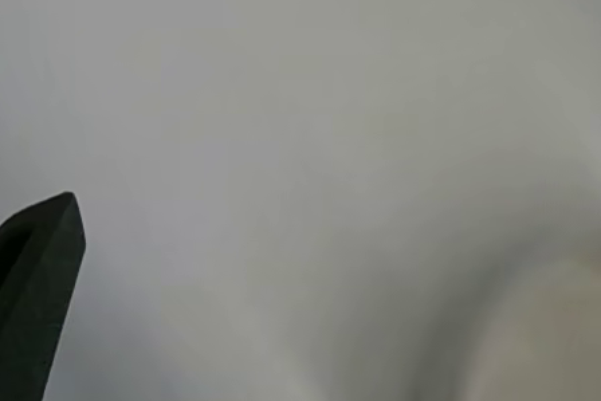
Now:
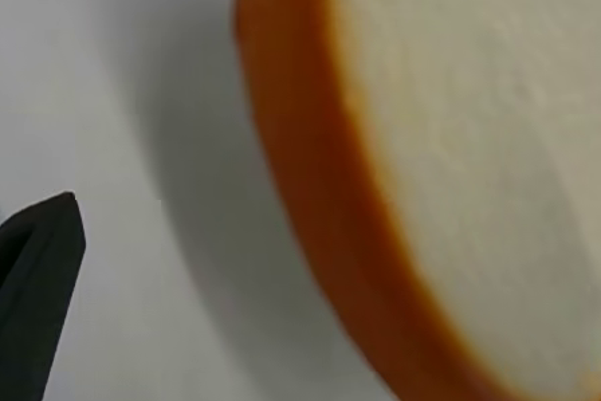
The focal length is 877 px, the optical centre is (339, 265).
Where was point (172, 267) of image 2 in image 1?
out of view
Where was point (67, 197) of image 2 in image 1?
on the gripper
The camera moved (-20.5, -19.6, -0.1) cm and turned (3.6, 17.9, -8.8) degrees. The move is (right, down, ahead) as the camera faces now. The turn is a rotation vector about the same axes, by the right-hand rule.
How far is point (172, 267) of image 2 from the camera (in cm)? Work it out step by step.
Match in image 1: out of view, so can't triangulate
Depth by eye ≈ 17.3 cm
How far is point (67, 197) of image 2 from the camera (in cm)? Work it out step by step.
Match in image 1: it moves with the camera, so can't triangulate
Depth by eye ≈ 12.2 cm
